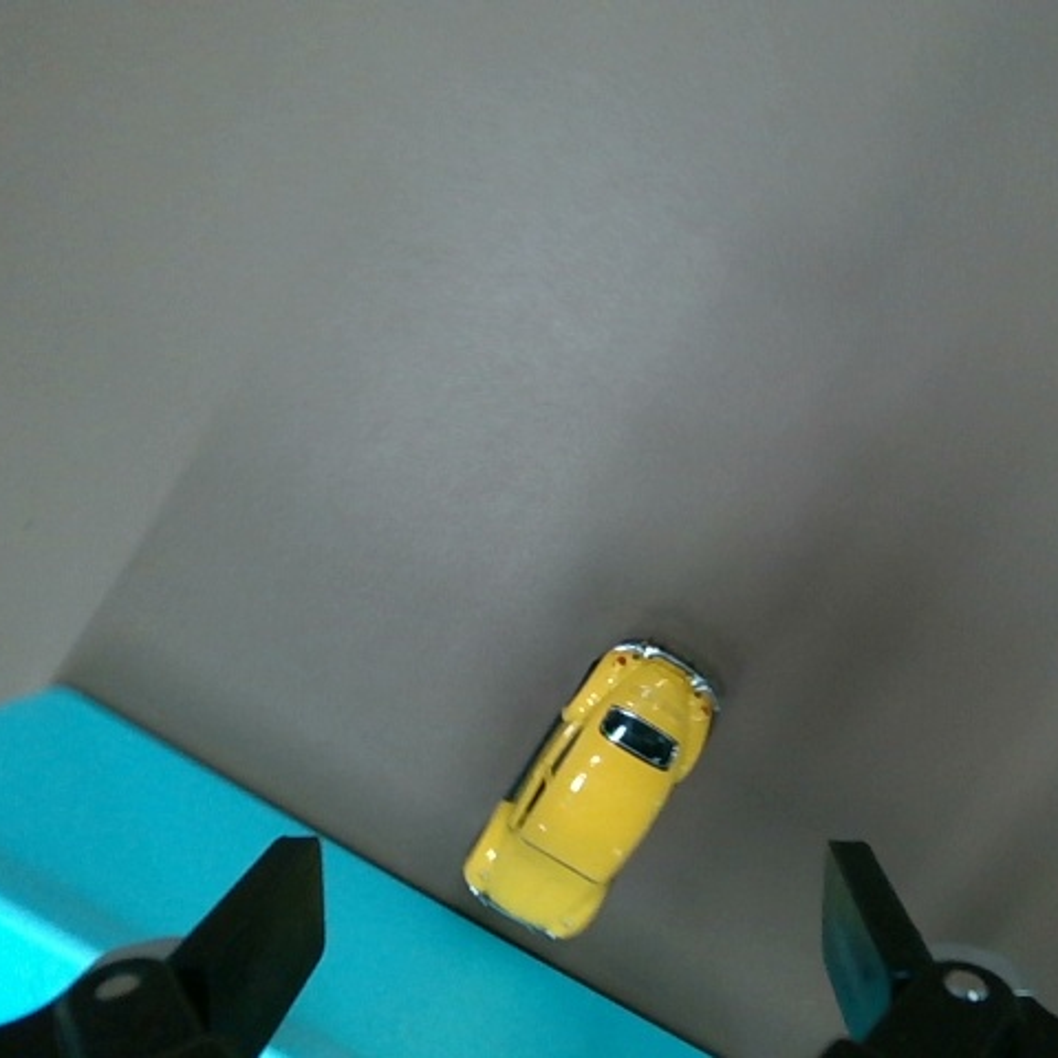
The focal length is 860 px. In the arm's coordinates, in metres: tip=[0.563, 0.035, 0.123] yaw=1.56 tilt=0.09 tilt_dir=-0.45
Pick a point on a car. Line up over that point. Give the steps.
Car: at (591, 787)
Where the gripper would land: (613, 668)
Gap right in the picture ≈ -0.007 m
Gap up in the picture ≈ -0.033 m
Picture right, in the arm's axes = (cos(yaw), sin(yaw)) = (cos(1.56), sin(1.56)) = (0.011, 1.000)
Picture up, in the arm's axes = (-sin(yaw), cos(yaw)) = (-1.000, 0.011)
Move = gap right * picture right + gap up * picture up = -0.007 * (0.011, 1.000) + (-0.033) * (-1.000, 0.011) = (0.033, -0.007) m
Target = tip + move = (0.563, 0.035) + (0.033, -0.007) = (0.596, 0.028) m
Length of the move = sqrt(0.033^2 + (-0.007)^2) = 0.034 m
Lined up to begin with (within 0.02 m)? 0.034 >= 0.02, so no
